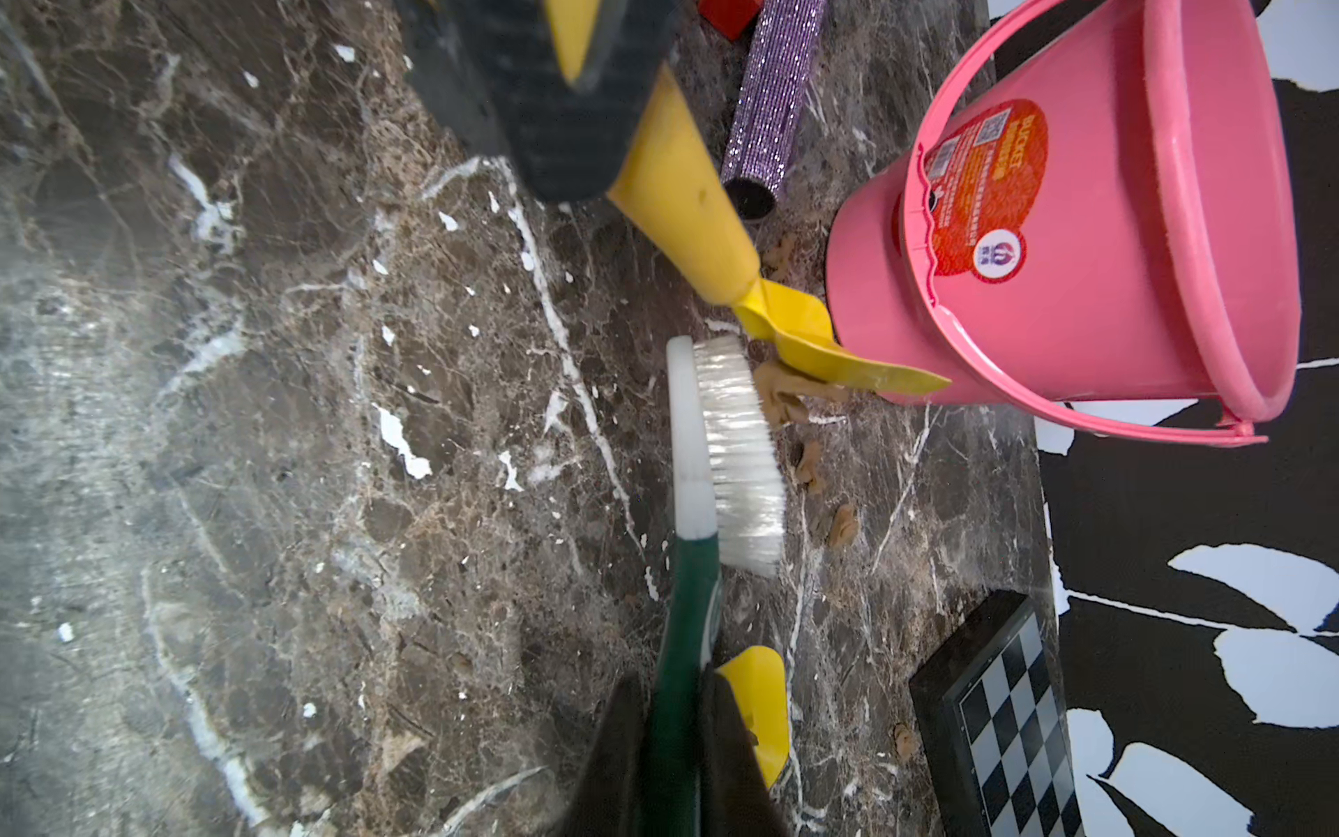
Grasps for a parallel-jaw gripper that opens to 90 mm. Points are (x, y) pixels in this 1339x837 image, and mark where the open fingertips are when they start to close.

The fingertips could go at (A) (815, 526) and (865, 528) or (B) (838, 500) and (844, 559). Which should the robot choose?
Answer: A

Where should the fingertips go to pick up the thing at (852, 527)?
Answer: [[808, 518], [872, 529]]

